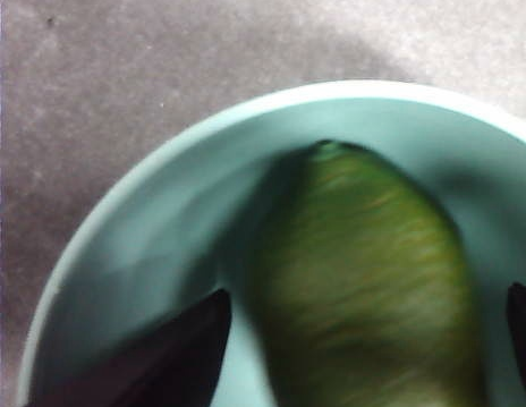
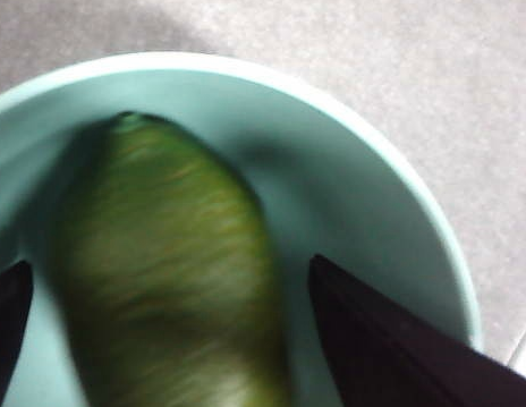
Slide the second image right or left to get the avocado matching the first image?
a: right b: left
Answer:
a
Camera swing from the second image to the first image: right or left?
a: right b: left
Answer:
b
